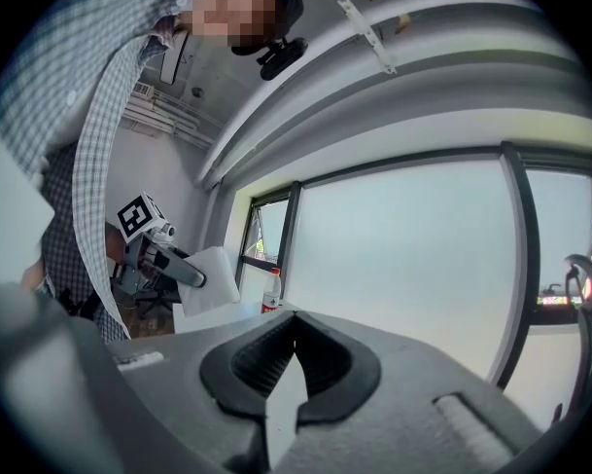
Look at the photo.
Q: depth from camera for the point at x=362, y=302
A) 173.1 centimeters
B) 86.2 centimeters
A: B)
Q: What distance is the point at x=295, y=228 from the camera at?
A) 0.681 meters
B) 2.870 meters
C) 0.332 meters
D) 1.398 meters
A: D)
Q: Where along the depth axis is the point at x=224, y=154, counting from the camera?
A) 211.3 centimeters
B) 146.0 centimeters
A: A)
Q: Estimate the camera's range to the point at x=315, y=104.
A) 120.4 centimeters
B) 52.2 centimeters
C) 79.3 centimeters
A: C)
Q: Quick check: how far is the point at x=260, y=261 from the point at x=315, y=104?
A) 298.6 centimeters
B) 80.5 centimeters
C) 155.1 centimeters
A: C)
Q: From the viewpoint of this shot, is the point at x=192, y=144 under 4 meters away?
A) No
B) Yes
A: B)
